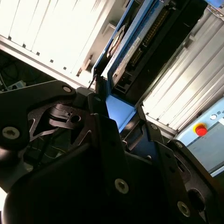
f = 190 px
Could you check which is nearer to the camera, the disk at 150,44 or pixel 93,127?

pixel 93,127

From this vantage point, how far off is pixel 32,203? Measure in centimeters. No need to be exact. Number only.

5

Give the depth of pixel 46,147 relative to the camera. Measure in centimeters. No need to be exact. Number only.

162

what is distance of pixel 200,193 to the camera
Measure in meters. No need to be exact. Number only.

0.10

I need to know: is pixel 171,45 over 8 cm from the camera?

yes

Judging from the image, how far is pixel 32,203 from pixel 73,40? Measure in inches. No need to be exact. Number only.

18

